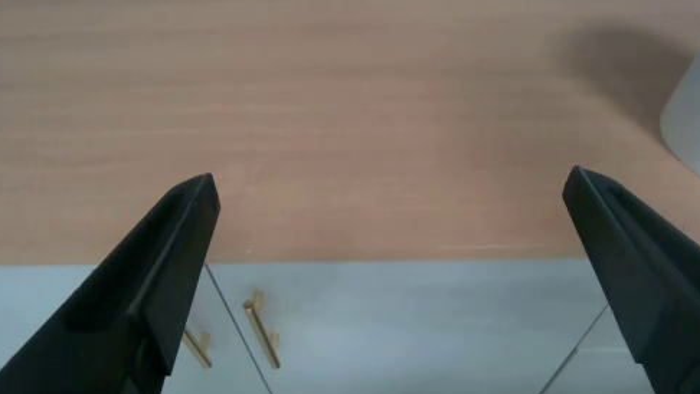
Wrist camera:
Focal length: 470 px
What's the distance from my viewpoint to the point at (412, 120)?
19.2 inches

Tell me the distance from the viewpoint to the point at (372, 197).
16.3 inches

What's the depth to the point at (372, 82)?
21.1 inches

what is distance of the point at (464, 26) to the camera
24.4 inches

Find the depth of the point at (261, 9).
26.0 inches

